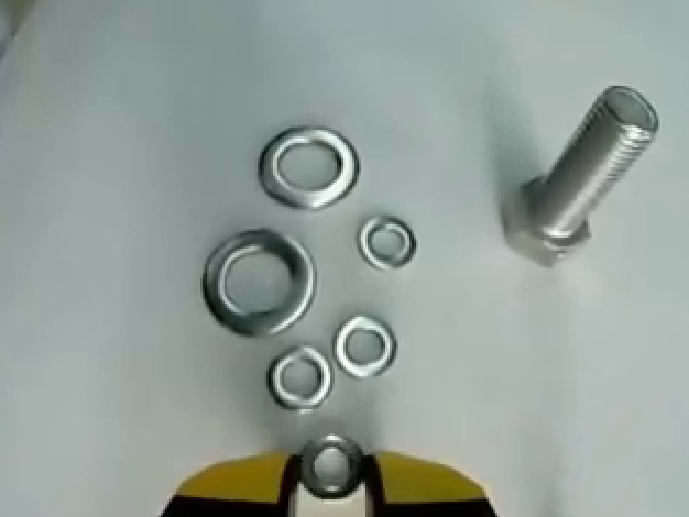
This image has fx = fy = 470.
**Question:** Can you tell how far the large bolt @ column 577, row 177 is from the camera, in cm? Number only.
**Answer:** 12.4

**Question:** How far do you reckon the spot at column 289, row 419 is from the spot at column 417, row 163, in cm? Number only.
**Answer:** 10.1

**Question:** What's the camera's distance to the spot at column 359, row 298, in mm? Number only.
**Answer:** 146

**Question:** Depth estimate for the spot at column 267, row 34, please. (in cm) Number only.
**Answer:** 20.0

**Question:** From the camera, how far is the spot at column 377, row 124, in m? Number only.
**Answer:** 0.177

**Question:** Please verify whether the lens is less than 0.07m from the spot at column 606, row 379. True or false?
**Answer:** false

